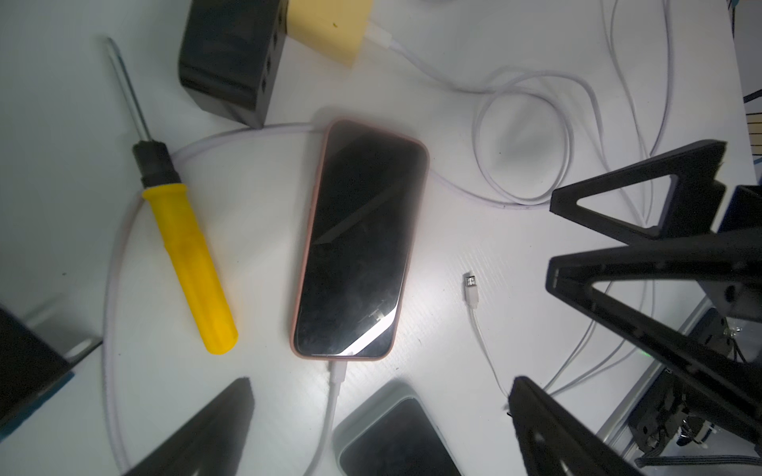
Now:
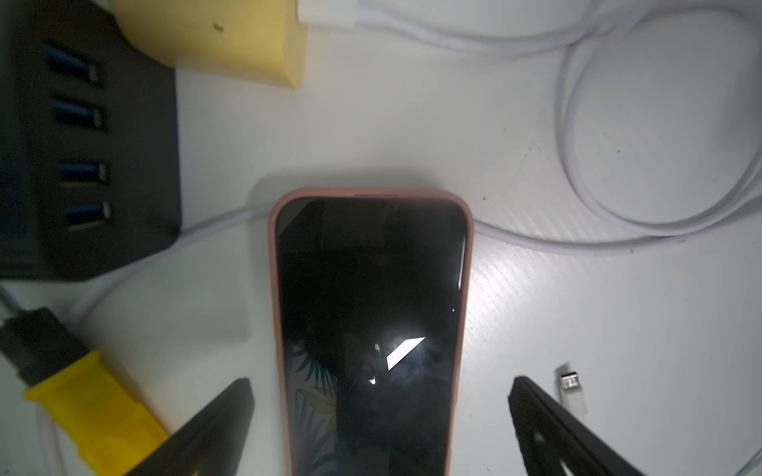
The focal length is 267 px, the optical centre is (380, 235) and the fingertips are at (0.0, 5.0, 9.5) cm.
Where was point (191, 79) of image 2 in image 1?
[292, 46]
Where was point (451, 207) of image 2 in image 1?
[420, 149]
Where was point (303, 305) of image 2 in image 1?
[333, 185]
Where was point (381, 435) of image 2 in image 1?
[361, 285]
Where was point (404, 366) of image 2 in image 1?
[382, 239]
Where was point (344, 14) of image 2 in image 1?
[385, 40]
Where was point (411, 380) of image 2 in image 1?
[385, 250]
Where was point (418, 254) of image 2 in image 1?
[401, 171]
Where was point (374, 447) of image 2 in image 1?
[355, 293]
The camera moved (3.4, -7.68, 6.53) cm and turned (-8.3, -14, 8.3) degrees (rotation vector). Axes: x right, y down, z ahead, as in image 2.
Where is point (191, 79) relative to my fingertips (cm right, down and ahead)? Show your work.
Same point in image 1: (292, 46)
Lens distortion: small
Corrected for the turn = (292, 46) rotated by (8.3, 14, -8.3) degrees = (324, 8)
Disparity in x = 324 − 191 = 133 px
Pixels from centre = 324 − 380 = -56 px
Depth = (focal length × move right − pixels from centre × move ahead) ÷ disparity = (267 × 3.4 − (-56) × 6.53) ÷ 133 = (907.8 − (-365.68)) ÷ 133 = 1273.48 ÷ 133 = 9.6 cm
Right of the camera ≈ -6.7 cm
Down from the camera ≈ -5.2 cm
From the fingertips = (right, down, depth) − fingertips = (-6.7, -5.2, 9.6) − (0.0, 5.0, 9.5) = (-6.7, -10.2, 0.1) cm
Between the fingers? no
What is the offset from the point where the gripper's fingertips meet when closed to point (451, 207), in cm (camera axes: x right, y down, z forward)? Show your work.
Same point in image 1: (420, 149)
Lens distortion: small, but non-square pixels can throw off triangulation
Estimated depth ≈ 9.6 cm
Right of the camera = (x − centre x) × depth ÷ focal length = (451 − 380) × 9.6 ÷ 267 = 2.6 cm
Down from the camera = (y − centre y) × depth ÷ focal length = (207 − 235) × 9.6 ÷ 267 = -1.0 cm
From the fingertips = (right, down, depth) − fingertips = (2.6, -1.0, 9.6) − (0.0, 5.0, 9.5) = (2.6, -6.0, 0.1) cm
Between the fingers? no
